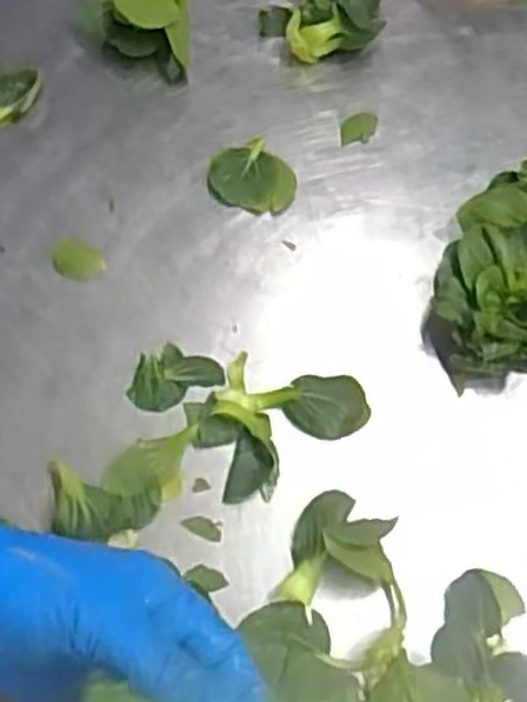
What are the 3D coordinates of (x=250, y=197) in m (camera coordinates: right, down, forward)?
(-0.008, -0.100, 0.557)

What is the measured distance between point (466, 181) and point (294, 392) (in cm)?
18.8

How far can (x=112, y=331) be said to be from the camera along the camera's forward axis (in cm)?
52.1

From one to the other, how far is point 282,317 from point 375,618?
171 mm

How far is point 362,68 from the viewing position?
1.991ft

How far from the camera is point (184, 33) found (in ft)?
1.915

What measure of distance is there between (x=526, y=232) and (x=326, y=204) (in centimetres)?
13.0

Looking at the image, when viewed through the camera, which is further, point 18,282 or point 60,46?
point 60,46

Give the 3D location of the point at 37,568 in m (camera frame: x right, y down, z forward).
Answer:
(-0.081, 0.076, 0.333)

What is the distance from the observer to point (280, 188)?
55.7 cm

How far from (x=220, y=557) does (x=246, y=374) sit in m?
0.102

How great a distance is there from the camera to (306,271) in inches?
21.44

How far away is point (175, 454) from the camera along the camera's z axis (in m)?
0.495

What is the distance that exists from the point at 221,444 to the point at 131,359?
72 mm

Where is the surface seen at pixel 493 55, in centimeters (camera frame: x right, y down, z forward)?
(16.6, -21.4, 60.9)

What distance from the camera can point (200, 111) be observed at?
582 mm

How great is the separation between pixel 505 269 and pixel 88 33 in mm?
333

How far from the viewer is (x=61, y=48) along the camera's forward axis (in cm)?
60.2

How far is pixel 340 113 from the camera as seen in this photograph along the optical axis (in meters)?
0.584
